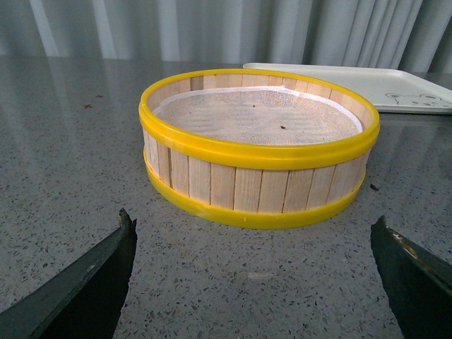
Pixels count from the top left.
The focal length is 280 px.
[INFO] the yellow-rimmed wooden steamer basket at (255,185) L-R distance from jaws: Right 1.1 centimetres.
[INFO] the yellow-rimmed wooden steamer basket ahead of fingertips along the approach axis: 8.3 centimetres.
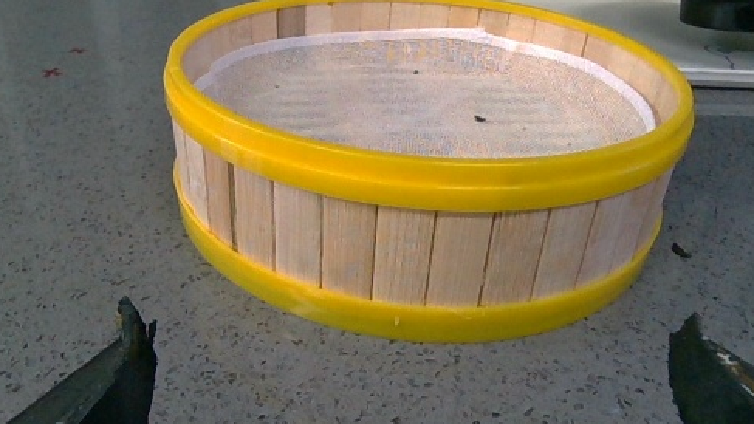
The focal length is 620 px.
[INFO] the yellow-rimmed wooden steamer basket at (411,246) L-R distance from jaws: Right 1.0 centimetres.
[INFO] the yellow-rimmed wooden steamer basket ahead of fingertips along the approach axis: 8.3 centimetres.
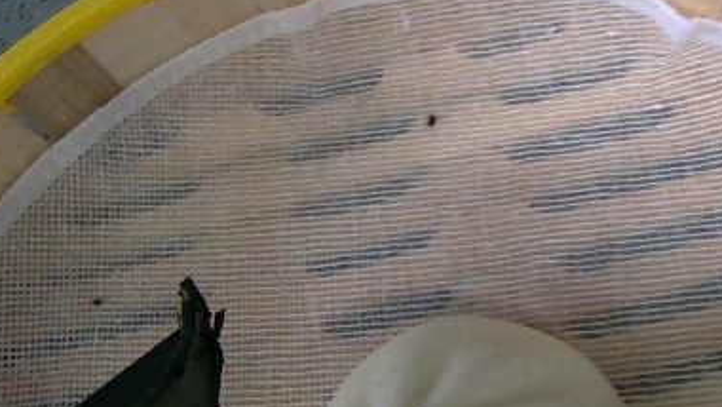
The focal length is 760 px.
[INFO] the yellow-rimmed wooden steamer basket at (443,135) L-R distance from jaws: Left 1.2 centimetres.
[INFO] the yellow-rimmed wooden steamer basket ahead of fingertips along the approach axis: 7.4 centimetres.
